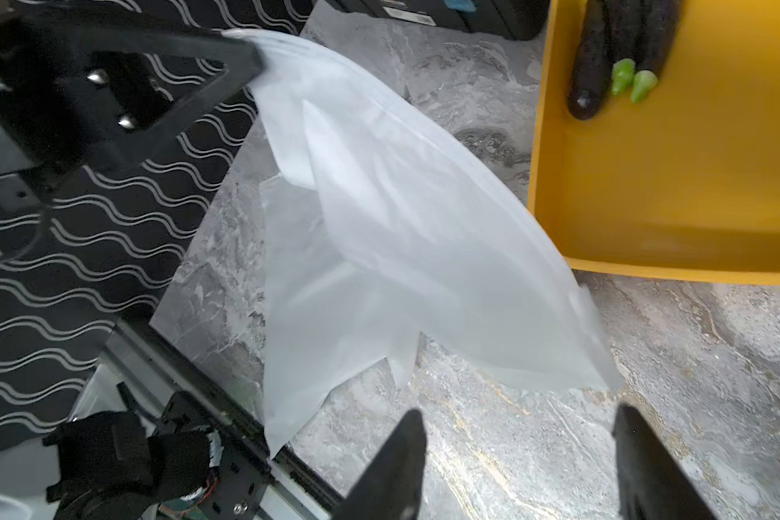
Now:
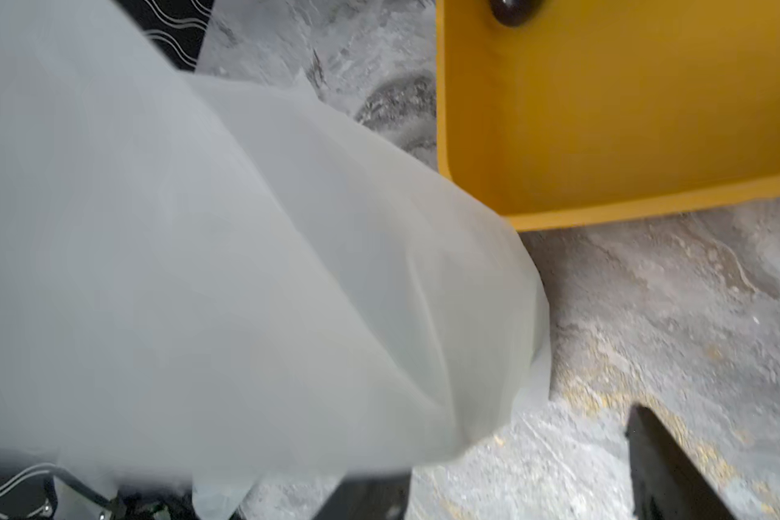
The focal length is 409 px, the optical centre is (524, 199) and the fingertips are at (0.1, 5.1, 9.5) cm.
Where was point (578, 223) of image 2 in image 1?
[610, 272]
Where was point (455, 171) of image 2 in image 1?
[537, 214]
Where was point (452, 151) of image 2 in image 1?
[537, 199]
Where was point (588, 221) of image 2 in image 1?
[617, 272]
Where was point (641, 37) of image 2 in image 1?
[669, 154]
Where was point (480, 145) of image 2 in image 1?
[552, 200]
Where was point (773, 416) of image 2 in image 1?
[718, 419]
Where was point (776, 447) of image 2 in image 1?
[717, 438]
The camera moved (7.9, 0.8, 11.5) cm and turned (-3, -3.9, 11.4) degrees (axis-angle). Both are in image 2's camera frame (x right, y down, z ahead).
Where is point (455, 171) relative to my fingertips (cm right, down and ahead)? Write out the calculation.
Match in image 1: (537, 214)
Lens distortion: small
With the camera's turn undone = (537, 214) rotated by (3, 3.9, -11.4) degrees = (565, 187)
Disparity in x = 565 − 455 = 110 px
Pixels from centre = 565 − 524 = 41 px
Depth = (focal length × move right − pixels from centre × move ahead) ÷ disparity = (409 × 7.9 − 41 × 11.5) ÷ 110 = (3231.1 − 471.5) ÷ 110 = 2759.6 ÷ 110 = 25.1 cm
Right of the camera = (x − centre x) × depth ÷ focal length = (455 − 524) × 25.1 ÷ 409 = -4.2 cm
Down from the camera = (y − centre y) × depth ÷ focal length = (171 − 199) × 25.1 ÷ 409 = -1.7 cm
Offset = (right, down, depth) − fingertips = (-4.2, -1.7, 25.1) − (0.1, 5.1, 9.5) = (-4.3, -6.8, 15.6) cm
Would closing now pinch that exact spot? no
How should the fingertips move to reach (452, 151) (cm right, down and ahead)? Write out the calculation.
Match in image 1: (537, 199)
Lens distortion: small
With the camera's turn undone = (537, 199) rotated by (3, 3.9, -11.4) degrees = (562, 172)
Disparity in x = 562 − 452 = 110 px
Pixels from centre = 562 − 524 = 38 px
Depth = (focal length × move right − pixels from centre × move ahead) ÷ disparity = (409 × 7.9 − 38 × 11.5) ÷ 110 = (3231.1 − 437) ÷ 110 = 2794.1 ÷ 110 = 25.4 cm
Right of the camera ≈ -4.4 cm
Down from the camera ≈ -2.8 cm
Offset = (right, down, depth) − fingertips = (-4.4, -2.8, 25.4) − (0.1, 5.1, 9.5) = (-4.5, -7.9, 15.9) cm
Would closing now pinch that exact spot? no
